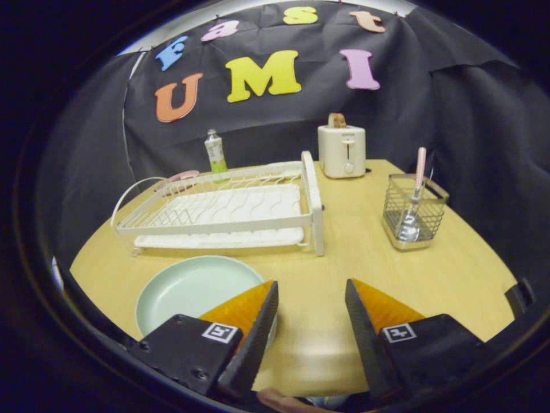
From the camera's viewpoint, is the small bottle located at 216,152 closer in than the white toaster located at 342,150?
no
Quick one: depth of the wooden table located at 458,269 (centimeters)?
~13.9 cm
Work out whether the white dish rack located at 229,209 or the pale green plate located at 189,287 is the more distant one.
the white dish rack
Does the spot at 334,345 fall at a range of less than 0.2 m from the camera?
yes
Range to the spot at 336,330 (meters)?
~0.130 m
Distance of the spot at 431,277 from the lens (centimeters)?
~15.0 cm
